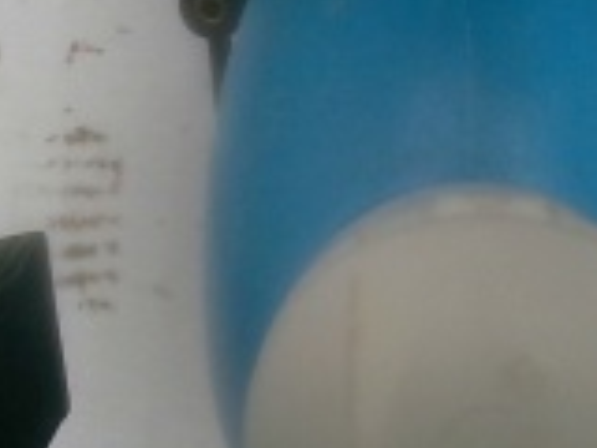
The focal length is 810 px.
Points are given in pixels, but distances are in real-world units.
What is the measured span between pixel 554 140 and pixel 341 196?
0.016 metres

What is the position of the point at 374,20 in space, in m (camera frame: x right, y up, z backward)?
(0.006, 0.016, -0.065)

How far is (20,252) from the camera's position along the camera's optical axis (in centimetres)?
10.1

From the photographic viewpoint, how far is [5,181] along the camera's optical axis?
1.077 feet

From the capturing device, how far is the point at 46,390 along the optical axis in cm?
10.5

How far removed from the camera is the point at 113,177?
0.323 metres

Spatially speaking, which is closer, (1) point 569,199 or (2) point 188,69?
(1) point 569,199

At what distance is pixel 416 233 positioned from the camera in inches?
1.94

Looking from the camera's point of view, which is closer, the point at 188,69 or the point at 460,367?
the point at 460,367

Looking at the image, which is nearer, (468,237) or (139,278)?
(468,237)

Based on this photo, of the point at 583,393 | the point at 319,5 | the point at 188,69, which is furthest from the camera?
the point at 188,69

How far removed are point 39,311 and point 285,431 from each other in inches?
2.47

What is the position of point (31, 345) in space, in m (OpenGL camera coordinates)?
(-0.032, -0.015, -0.101)

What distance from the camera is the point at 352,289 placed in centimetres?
4.7

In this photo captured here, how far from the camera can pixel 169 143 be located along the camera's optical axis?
0.320 meters

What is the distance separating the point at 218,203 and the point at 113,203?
254mm

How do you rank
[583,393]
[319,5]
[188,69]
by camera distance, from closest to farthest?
[583,393] → [319,5] → [188,69]

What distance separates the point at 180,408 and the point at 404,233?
291mm

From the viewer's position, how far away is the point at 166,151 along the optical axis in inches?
12.62

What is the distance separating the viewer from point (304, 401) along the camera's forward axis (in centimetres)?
4.8

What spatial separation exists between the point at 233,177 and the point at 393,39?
0.75 inches

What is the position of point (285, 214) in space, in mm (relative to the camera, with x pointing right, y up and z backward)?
(-1, 1, -63)
